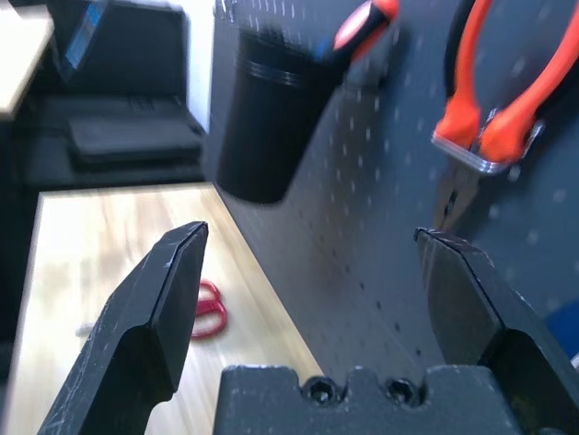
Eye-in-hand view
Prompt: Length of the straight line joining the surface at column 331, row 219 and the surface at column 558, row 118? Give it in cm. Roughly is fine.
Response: 21 cm

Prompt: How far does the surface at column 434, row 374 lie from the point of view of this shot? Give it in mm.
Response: 63 mm

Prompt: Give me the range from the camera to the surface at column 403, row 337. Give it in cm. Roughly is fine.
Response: 28 cm

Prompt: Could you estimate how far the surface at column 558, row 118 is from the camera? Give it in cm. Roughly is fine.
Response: 18 cm

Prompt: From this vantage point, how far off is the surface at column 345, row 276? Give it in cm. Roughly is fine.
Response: 34 cm

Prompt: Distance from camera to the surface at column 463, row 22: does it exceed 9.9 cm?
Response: Yes

